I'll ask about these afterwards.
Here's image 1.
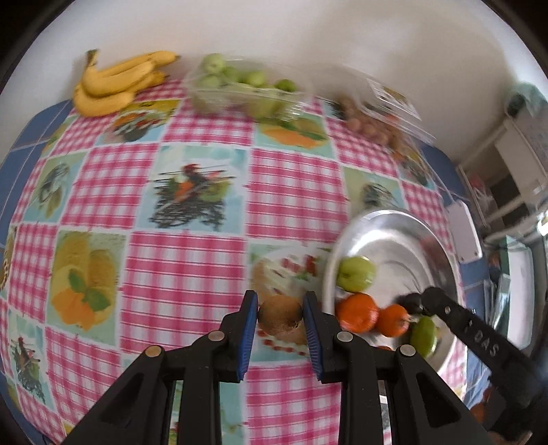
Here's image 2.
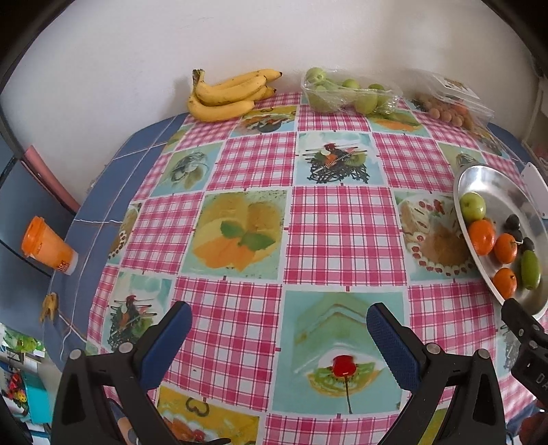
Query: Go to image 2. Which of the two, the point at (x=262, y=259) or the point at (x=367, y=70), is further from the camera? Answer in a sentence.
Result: The farther one is the point at (x=367, y=70).
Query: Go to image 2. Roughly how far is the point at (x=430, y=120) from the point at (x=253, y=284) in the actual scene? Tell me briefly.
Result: About 45.6 cm apart.
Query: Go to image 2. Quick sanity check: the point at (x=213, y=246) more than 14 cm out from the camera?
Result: Yes
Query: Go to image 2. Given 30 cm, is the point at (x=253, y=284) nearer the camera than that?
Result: Yes
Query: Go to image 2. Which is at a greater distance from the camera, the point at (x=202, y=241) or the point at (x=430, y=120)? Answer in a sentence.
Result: It would be the point at (x=430, y=120).
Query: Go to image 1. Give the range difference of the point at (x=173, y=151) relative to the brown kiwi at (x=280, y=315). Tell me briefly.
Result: Roughly 10.7 cm farther from the camera.
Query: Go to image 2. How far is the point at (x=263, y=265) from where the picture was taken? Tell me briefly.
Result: About 20.9 cm from the camera.
